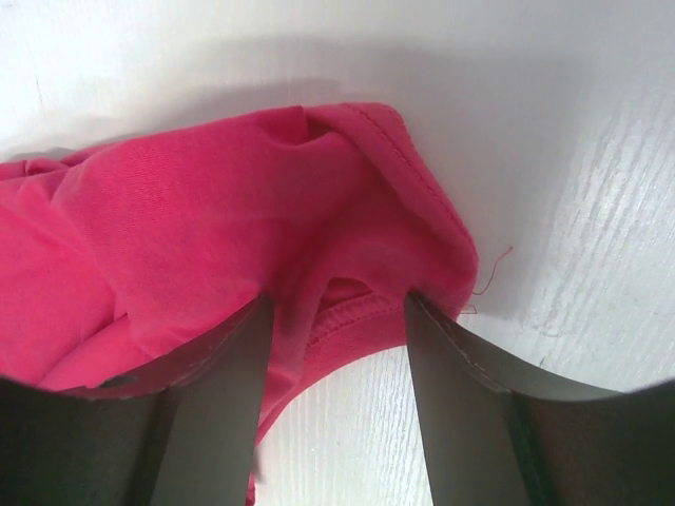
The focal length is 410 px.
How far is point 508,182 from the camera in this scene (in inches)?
4.73

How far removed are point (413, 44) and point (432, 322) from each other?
0.077 m

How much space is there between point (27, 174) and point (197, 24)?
4.24 inches

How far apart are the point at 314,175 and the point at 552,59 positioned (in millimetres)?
72

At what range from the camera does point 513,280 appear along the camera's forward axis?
0.132 metres

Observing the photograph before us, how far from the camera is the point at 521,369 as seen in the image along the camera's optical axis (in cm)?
8.0

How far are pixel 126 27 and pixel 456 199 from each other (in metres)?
0.131

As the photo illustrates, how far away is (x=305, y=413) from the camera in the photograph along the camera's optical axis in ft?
0.643

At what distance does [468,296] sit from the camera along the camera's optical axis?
0.449ft

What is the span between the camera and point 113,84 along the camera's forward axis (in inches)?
6.25

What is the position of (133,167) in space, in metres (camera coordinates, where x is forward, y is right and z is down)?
(0.137, -0.069, -0.031)

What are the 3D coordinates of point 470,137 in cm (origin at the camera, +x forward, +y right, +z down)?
(11.9, 3.8, -3.5)

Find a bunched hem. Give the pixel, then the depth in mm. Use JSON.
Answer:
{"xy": [359, 306], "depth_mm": 153}

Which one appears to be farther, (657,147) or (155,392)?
(657,147)

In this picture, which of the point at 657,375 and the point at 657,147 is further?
the point at 657,375

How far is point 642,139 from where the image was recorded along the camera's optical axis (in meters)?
0.104

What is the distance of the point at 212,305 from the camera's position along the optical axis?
15.5 centimetres

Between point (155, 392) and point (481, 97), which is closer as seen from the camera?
point (155, 392)
